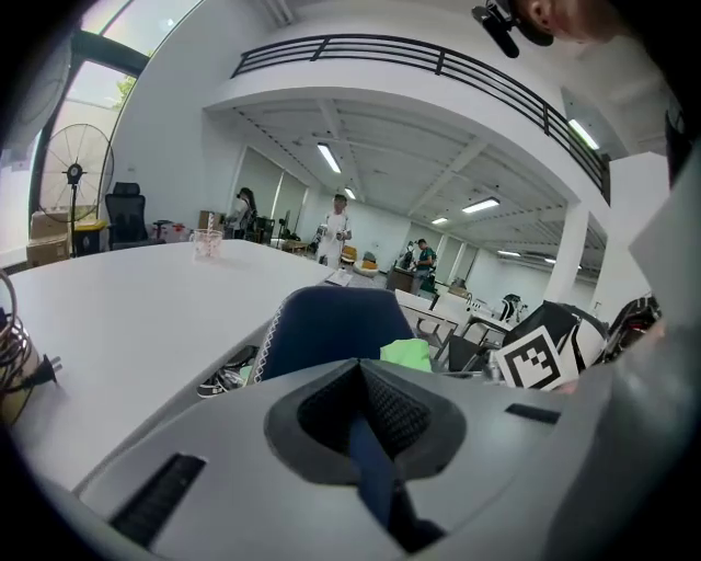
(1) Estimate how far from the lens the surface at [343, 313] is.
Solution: Roughly 29 centimetres.
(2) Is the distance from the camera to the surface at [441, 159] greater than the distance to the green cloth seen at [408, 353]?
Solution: Yes.
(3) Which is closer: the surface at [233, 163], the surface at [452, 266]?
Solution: The surface at [233, 163].
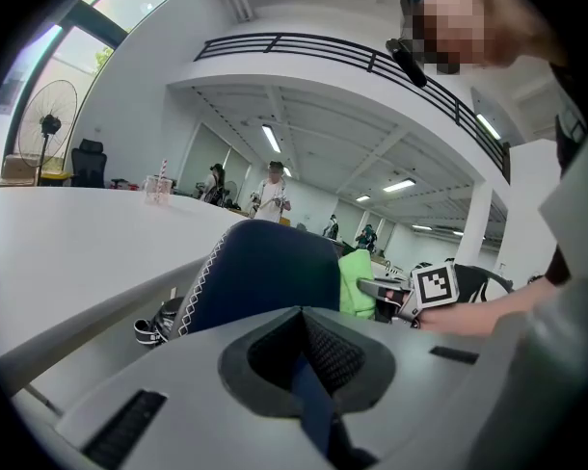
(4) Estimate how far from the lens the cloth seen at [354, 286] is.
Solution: Roughly 30 centimetres.
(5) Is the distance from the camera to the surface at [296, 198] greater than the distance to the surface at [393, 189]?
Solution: Yes.
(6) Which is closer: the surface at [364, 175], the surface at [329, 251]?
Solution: The surface at [329, 251].
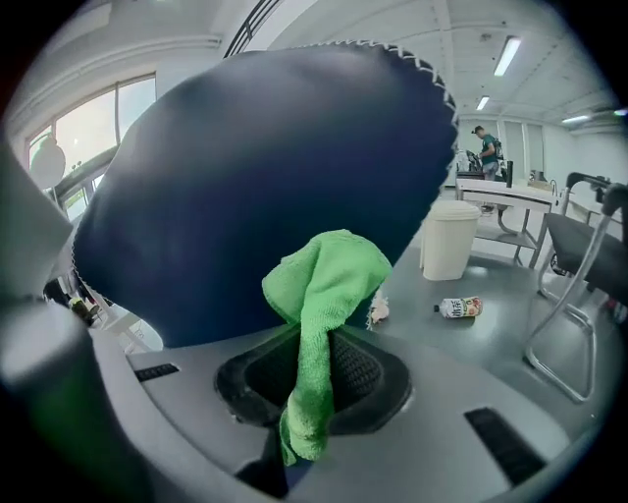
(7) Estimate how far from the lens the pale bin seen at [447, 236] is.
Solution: Roughly 56 centimetres.
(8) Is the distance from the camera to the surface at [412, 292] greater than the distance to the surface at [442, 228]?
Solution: Yes.
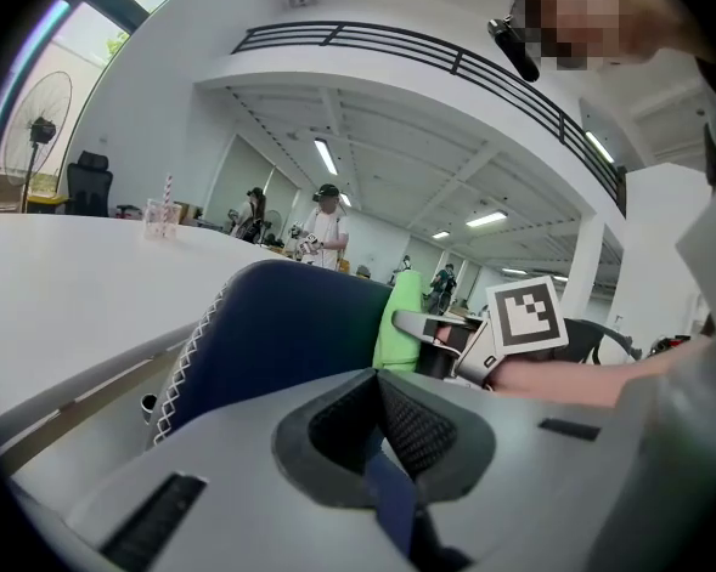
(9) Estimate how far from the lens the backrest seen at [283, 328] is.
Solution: Roughly 16 centimetres.
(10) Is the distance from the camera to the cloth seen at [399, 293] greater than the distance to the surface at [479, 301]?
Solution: No.
